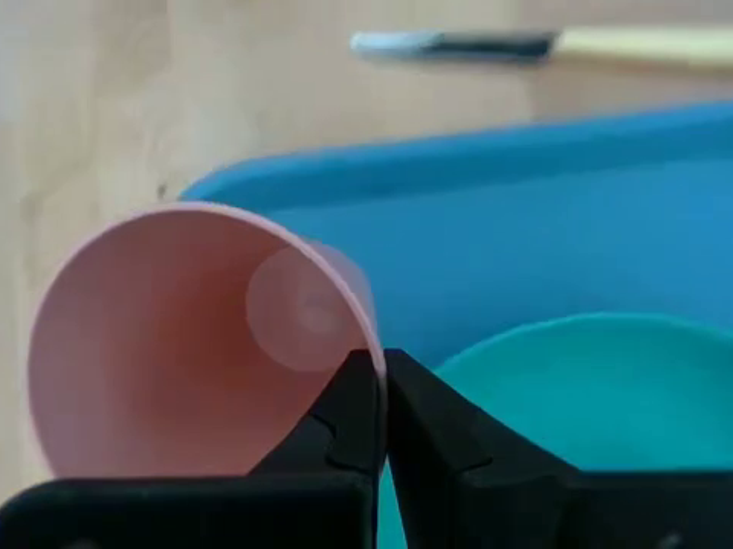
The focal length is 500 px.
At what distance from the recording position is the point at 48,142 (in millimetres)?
243

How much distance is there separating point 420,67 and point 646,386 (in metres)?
0.18

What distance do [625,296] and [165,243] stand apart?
0.654 feet

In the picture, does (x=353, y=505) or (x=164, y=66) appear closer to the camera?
(x=353, y=505)

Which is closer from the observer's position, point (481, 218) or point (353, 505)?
point (353, 505)

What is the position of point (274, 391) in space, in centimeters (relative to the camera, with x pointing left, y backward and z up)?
(3.0, -15.5, -3.7)

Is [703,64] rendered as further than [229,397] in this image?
Yes

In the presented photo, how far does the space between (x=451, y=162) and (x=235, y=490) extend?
202 millimetres

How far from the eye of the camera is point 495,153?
0.22 m

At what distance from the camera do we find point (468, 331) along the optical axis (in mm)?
224

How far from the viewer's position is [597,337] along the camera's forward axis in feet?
0.65

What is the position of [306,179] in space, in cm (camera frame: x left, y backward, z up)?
(2.7, -21.8, 4.2)

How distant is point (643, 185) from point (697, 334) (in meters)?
0.08

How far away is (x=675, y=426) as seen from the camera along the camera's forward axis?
0.21m

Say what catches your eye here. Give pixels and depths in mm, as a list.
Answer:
- pale pink plastic cup [193, 343]: 140 mm

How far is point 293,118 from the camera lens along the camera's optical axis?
0.808 feet

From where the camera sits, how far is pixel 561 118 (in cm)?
24.7

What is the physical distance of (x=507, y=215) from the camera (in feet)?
0.77
